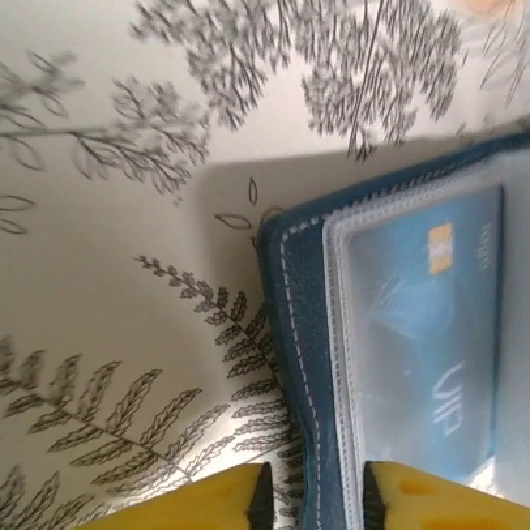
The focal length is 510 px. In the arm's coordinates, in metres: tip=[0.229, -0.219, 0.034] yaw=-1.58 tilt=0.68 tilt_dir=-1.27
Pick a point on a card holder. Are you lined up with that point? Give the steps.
Card holder: pixel (291, 324)
Going straight down, the gripper lands at: (252, 434)
Offset right in the picture: about 0.002 m
Offset up in the picture: about 0.028 m
Picture right, in the arm's axes = (cos(yaw), sin(yaw)) = (cos(-1.58), sin(-1.58)) = (-0.009, -1.000)
Picture up, in the arm's axes = (-sin(yaw), cos(yaw)) = (1.000, -0.009)
Move = offset right * picture right + offset up * picture up = 0.002 * (-0.009, -1.000) + 0.028 * (1.000, -0.009) = (0.028, -0.002) m
Target = tip + move = (0.229, -0.219) + (0.028, -0.002) = (0.257, -0.221) m
Distance to move = sqrt(0.028^2 + (-0.002)^2) = 0.028 m
Lined up (within 0.02 m)? 0.028 >= 0.02, so no
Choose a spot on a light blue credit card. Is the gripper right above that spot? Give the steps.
Light blue credit card: pixel (427, 337)
Going straight down, the gripper lands at: (252, 434)
Offset right in the picture: about 0.037 m
Offset up in the picture: about 0.018 m
Picture right, in the arm's axes = (cos(yaw), sin(yaw)) = (cos(-1.58), sin(-1.58)) = (-0.009, -1.000)
Picture up, in the arm's axes = (-sin(yaw), cos(yaw)) = (1.000, -0.009)
Move = offset right * picture right + offset up * picture up = 0.037 * (-0.009, -1.000) + 0.018 * (1.000, -0.009) = (0.018, -0.037) m
Target = tip + move = (0.229, -0.219) + (0.018, -0.037) = (0.247, -0.256) m
Distance to move = sqrt(0.018^2 + (-0.037)^2) = 0.041 m
Lined up (within 0.02 m)? 0.041 >= 0.02, so no
